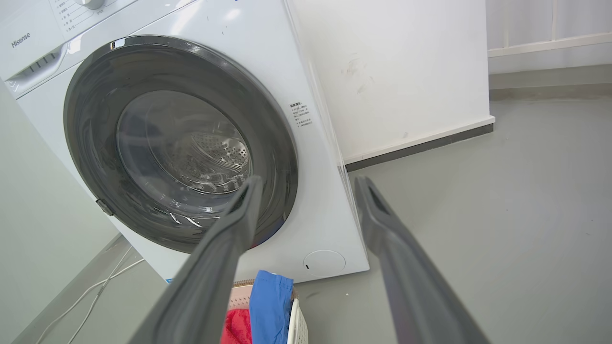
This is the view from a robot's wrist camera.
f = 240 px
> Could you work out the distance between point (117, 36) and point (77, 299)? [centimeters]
Close to 127.1 cm.
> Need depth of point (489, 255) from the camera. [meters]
0.594 m.
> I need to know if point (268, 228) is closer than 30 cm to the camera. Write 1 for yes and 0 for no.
0
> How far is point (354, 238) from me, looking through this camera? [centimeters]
About 59.3 cm from the camera.
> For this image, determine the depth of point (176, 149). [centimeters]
Depth: 54.8 cm.
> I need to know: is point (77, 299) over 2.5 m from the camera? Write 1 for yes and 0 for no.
0
